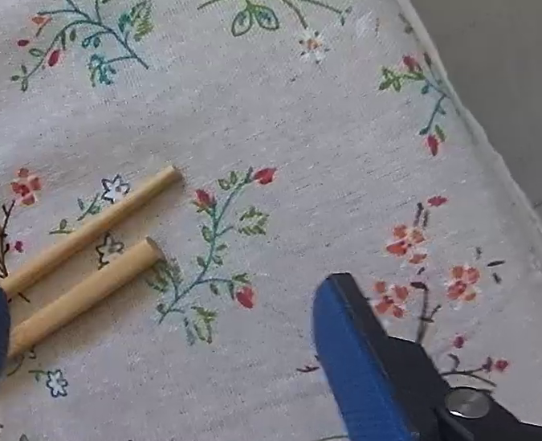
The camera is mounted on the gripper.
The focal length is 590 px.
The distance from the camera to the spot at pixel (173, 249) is 0.169 metres.
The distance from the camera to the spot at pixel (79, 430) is 0.174 metres.
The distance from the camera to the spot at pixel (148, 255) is 0.164 metres.
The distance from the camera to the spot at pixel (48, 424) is 0.175 metres.
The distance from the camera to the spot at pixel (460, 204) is 0.156 metres.
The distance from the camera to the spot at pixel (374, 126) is 0.159 metres.
